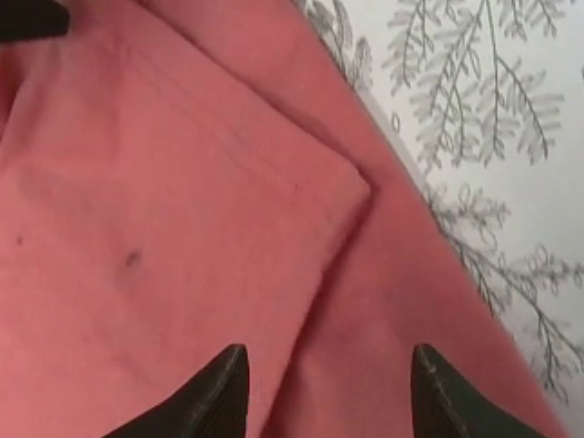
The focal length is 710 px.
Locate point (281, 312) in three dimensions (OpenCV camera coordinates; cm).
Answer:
(-0.3, 2.7, 20.8)

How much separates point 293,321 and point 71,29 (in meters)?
0.14

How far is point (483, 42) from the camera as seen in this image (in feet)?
0.66

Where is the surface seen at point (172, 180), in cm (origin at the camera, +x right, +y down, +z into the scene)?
(-4.0, -1.3, 24.6)

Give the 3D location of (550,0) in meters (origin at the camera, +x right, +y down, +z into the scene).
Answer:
(0.071, -0.059, 0.193)

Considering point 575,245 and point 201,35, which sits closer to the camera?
point 575,245

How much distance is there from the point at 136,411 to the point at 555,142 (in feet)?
0.54

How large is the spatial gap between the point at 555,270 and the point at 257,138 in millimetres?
100

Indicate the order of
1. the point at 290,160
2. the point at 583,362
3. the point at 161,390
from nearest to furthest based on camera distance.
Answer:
the point at 583,362 → the point at 290,160 → the point at 161,390

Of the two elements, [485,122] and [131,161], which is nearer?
[485,122]

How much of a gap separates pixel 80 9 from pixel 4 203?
90 mm

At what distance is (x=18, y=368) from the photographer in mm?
286

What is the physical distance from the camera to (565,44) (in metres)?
0.19

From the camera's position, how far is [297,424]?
0.679ft

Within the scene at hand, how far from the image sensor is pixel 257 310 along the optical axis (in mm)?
217

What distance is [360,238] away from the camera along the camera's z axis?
205mm

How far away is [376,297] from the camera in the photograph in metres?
0.20

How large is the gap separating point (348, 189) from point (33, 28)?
0.388ft

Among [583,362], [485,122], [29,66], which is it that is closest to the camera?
[583,362]

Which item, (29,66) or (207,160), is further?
(29,66)

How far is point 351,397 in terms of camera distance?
0.20 metres

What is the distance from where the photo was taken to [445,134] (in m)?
0.20

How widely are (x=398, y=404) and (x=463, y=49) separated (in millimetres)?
103
